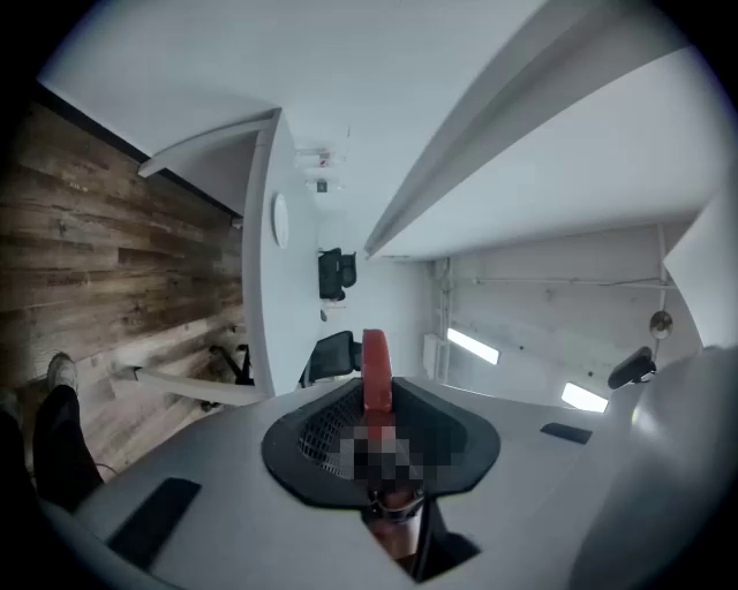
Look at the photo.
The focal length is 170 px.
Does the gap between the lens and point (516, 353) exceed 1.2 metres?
yes
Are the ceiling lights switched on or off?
The ceiling lights are switched on.
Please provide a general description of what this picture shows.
The picture is a sideways wide-angle view of a white-walled room with a wooden floor, a white table and dark chairs, with a gripper device and a person's leg and shoe in view.
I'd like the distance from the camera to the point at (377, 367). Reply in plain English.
Roughly 0.11 metres.
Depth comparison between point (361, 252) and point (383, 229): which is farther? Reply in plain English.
point (361, 252)
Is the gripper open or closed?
It is unclear from this view.
